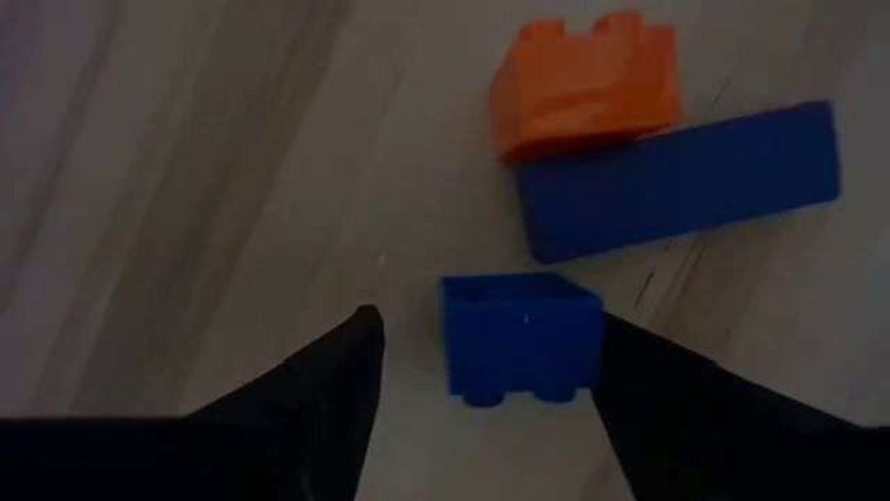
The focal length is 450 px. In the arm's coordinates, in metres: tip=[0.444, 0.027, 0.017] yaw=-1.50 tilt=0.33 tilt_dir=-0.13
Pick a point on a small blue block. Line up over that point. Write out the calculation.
Small blue block: at (522, 341)
Spot straight below the gripper: (489, 332)
Offset right in the image ~ 0.002 m
Offset up in the image ~ 0.003 m
Image right, in the arm's axes = (cos(yaw), sin(yaw)) = (cos(-1.50), sin(-1.50)) = (0.071, -0.997)
Image up, in the arm's axes = (-sin(yaw), cos(yaw)) = (0.997, 0.071)
Move = offset right * image right + offset up * image up = 0.002 * (0.071, -0.997) + 0.003 * (0.997, 0.071) = (0.003, -0.002) m
New position = tip + move = (0.444, 0.027) + (0.003, -0.002) = (0.447, 0.025) m
Distance to move = sqrt(0.003**2 + (-0.002)**2) = 0.004 m
Lined up to begin with (within 0.02 m)? 0.004 < 0.02, so yes
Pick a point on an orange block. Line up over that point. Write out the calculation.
Orange block: at (584, 84)
Spot straight below the gripper: (489, 332)
Offset right in the image ~ 0.016 m
Offset up in the image ~ 0.052 m
Image right, in the arm's axes = (cos(yaw), sin(yaw)) = (cos(-1.50), sin(-1.50)) = (0.071, -0.997)
Image up, in the arm's axes = (-sin(yaw), cos(yaw)) = (0.997, 0.071)
Move = offset right * image right + offset up * image up = 0.016 * (0.071, -0.997) + 0.052 * (0.997, 0.071) = (0.053, -0.012) m
New position = tip + move = (0.444, 0.027) + (0.053, -0.012) = (0.497, 0.015) m
Distance to move = sqrt(0.053**2 + (-0.012)**2) = 0.054 m
Lined up to begin with (within 0.02 m)? 0.054 >= 0.02, so no
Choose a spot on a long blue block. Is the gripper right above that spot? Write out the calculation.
Long blue block: at (682, 183)
Spot straight below the gripper: (489, 332)
Offset right in the image ~ 0.046 m
Offset up in the image ~ 0.036 m
Image right, in the arm's axes = (cos(yaw), sin(yaw)) = (cos(-1.50), sin(-1.50)) = (0.071, -0.997)
Image up, in the arm's axes = (-sin(yaw), cos(yaw)) = (0.997, 0.071)
Move = offset right * image right + offset up * image up = 0.046 * (0.071, -0.997) + 0.036 * (0.997, 0.071) = (0.039, -0.043) m
New position = tip + move = (0.444, 0.027) + (0.039, -0.043) = (0.483, -0.016) m
Distance to move = sqrt(0.039**2 + (-0.043)**2) = 0.058 m
Lined up (within 0.02 m)? 0.058 >= 0.02, so no
